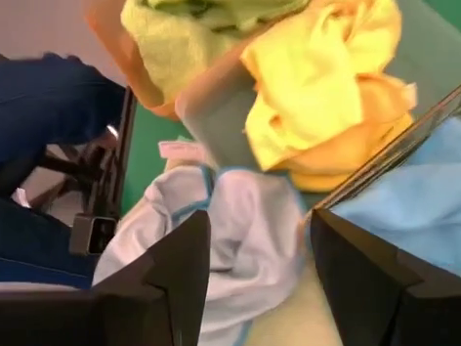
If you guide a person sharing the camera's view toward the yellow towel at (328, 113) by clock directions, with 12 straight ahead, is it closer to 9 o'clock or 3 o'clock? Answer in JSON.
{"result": "3 o'clock"}

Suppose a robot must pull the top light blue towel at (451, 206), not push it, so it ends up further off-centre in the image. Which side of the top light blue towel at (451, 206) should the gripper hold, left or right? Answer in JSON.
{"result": "right"}

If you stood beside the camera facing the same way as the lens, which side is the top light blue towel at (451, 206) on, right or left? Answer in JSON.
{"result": "right"}

